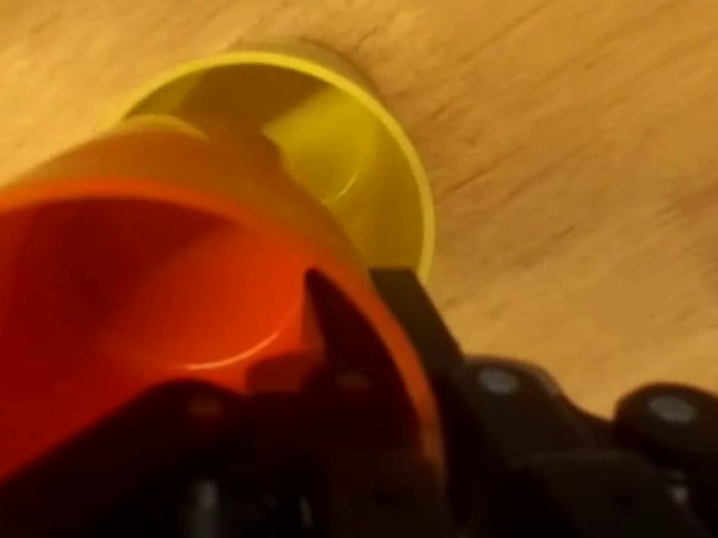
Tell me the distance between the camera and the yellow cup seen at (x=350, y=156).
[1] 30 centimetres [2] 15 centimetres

1

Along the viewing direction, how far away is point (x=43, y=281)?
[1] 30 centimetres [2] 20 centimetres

2

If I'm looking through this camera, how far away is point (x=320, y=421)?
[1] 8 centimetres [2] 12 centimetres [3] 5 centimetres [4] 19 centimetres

2

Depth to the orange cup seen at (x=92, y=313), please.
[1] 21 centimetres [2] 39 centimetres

1

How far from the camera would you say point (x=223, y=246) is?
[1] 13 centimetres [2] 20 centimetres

2

